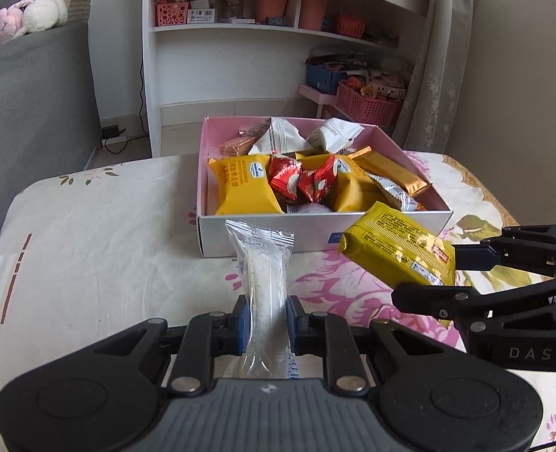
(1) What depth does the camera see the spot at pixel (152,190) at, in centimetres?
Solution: Estimated at 28.7 cm.
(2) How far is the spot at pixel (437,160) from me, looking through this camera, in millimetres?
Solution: Roughly 462 mm from the viewpoint.
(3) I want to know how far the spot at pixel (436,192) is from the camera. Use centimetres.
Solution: 27.7 cm from the camera.
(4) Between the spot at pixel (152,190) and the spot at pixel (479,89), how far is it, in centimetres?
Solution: Close to 104.2 cm.
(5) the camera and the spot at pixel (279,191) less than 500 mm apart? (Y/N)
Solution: Y
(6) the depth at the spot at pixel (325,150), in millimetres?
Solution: It's about 297 mm away.
